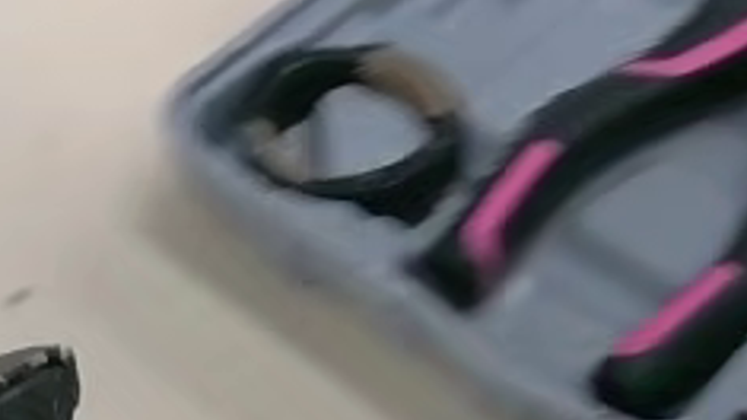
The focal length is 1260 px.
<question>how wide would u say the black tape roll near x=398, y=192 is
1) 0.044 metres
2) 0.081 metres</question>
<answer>1) 0.044 metres</answer>
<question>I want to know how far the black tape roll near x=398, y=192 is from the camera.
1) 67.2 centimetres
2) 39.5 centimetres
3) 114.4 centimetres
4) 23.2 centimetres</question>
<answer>4) 23.2 centimetres</answer>
